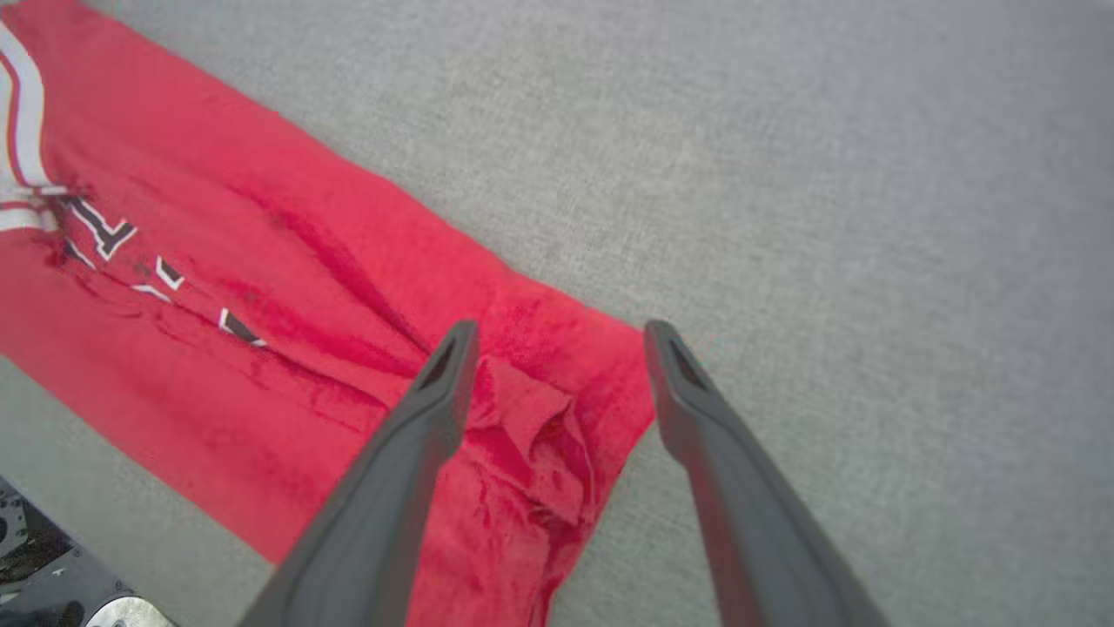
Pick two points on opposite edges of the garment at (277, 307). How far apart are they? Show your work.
Physical span ≈ 15.4 cm
Endpoints: (172, 486), (360, 168)
Apparent span = √((360 - 172)² + (486 - 168)²) = 369 px
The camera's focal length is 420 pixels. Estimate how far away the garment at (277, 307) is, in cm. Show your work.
Distance = focal length × physical span / apparent span = 420 × 15.4 / 369 = 17.5 cm
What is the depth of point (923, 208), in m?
0.176
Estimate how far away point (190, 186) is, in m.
0.191
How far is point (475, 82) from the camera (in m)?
0.203
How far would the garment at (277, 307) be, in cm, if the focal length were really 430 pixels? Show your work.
Distance = focal length × physical span / apparent span = 430 × 15.4 / 369 = 17.9 cm
